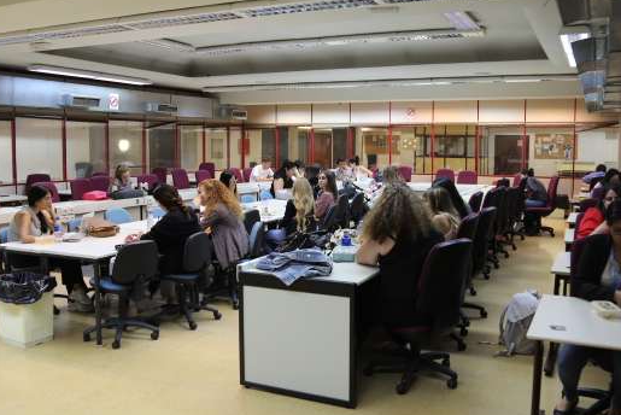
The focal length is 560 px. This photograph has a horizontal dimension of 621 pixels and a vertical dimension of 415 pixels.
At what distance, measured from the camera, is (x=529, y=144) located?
41.4 ft

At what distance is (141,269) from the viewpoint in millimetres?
4524

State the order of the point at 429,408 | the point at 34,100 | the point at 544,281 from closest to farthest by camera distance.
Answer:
1. the point at 429,408
2. the point at 544,281
3. the point at 34,100

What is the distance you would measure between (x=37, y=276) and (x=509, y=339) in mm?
3769

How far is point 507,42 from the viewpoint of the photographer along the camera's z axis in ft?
25.9

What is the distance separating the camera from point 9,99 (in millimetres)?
9541

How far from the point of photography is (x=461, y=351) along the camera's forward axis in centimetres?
429

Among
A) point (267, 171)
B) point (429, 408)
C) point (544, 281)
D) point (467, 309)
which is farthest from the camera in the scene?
point (267, 171)

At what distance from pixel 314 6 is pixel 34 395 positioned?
11.7ft

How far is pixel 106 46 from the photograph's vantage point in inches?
360

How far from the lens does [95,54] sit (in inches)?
358

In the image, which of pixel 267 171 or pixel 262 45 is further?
pixel 267 171

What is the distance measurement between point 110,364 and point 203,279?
110 centimetres

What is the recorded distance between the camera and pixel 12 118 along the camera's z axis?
32.5ft

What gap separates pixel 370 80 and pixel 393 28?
11.6ft

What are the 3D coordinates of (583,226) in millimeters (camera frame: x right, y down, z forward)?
(2336, 161, 4645)

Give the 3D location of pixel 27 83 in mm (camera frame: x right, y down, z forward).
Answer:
(-4867, -2140, 9780)

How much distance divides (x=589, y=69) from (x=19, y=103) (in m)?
8.89

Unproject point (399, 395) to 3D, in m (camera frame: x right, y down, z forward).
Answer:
(0.58, 1.20, 3.60)

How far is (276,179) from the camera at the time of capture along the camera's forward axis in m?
9.45

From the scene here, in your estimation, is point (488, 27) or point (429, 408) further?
point (488, 27)

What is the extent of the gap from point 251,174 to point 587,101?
6980 mm

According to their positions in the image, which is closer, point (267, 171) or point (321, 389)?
point (321, 389)
